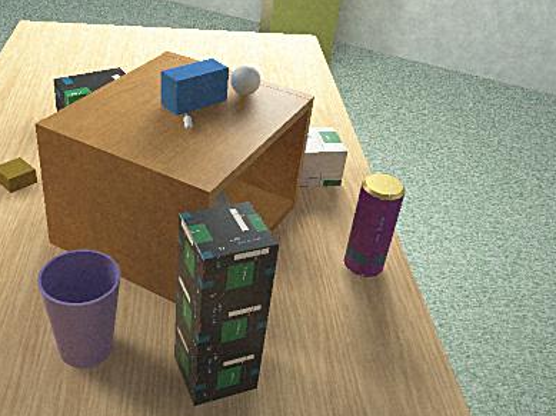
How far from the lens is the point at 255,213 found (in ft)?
1.951

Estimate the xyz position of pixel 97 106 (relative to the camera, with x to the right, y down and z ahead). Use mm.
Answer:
(-224, -126, 766)

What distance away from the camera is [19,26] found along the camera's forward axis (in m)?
1.393

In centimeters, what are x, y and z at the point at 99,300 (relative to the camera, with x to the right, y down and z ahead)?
(-17.5, 9.1, 60.8)

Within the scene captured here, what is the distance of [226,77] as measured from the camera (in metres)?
0.795

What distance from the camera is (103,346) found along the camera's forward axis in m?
0.664

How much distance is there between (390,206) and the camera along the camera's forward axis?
2.546ft

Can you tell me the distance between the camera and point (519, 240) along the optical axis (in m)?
2.430

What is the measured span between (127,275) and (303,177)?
13.19 inches

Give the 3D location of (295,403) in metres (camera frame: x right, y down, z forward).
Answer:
(0.017, 0.206, 0.673)

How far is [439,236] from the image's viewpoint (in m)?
2.392

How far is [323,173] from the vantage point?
3.259ft

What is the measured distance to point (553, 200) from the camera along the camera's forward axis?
2680mm
